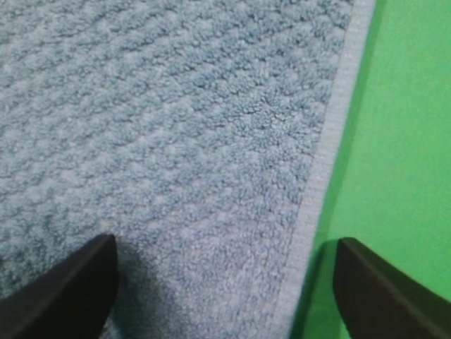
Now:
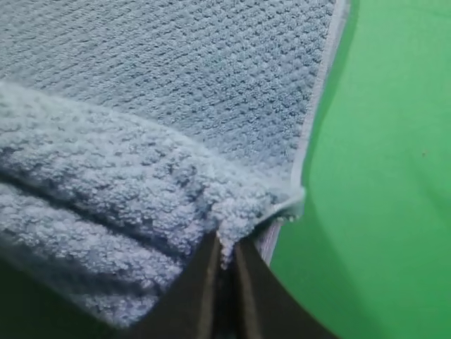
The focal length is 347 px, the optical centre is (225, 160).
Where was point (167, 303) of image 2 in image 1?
on the gripper
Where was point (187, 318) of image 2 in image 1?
on the gripper
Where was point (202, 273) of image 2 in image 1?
on the gripper
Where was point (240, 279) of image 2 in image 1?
on the gripper
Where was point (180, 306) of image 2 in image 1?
on the gripper
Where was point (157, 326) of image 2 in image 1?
on the gripper
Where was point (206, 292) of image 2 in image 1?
on the gripper
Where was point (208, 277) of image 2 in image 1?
on the gripper
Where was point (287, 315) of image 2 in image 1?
on the gripper
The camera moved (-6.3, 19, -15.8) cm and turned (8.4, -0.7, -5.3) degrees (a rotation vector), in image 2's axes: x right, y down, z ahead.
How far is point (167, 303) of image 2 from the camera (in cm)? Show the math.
Match in image 1: it moves with the camera, so can't triangulate
Estimated depth ≈ 7.7 cm
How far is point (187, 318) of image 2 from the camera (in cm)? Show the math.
Match in image 1: it moves with the camera, so can't triangulate
Estimated depth ≈ 7.1 cm
